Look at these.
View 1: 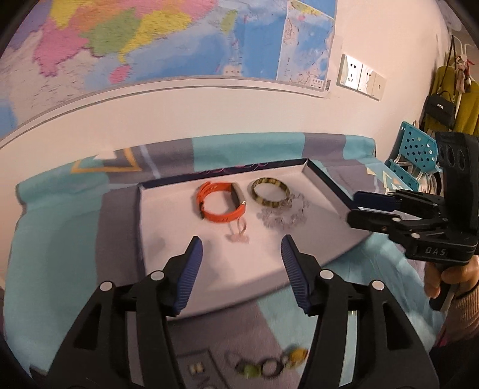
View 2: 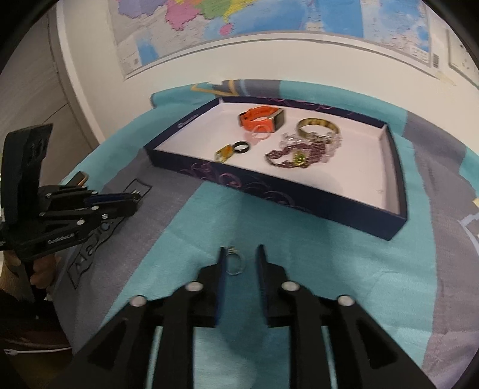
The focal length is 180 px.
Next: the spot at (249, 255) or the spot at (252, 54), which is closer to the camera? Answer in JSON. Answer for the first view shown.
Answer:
{"value": "spot at (249, 255)"}
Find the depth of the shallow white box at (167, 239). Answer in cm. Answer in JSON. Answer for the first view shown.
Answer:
{"value_cm": 20.3}
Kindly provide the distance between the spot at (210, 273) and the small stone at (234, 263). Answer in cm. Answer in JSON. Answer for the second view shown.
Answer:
{"value_cm": 4.5}
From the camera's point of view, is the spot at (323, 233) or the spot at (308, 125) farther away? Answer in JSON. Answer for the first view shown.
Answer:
{"value": "spot at (308, 125)"}
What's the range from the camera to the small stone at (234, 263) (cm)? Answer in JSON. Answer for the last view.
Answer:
{"value_cm": 13.1}
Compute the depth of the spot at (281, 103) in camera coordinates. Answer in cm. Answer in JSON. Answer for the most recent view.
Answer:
{"value_cm": 25.8}
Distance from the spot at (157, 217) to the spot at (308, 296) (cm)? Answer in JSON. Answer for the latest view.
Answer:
{"value_cm": 15.6}
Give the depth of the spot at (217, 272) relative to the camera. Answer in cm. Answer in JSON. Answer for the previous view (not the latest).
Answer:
{"value_cm": 18.2}
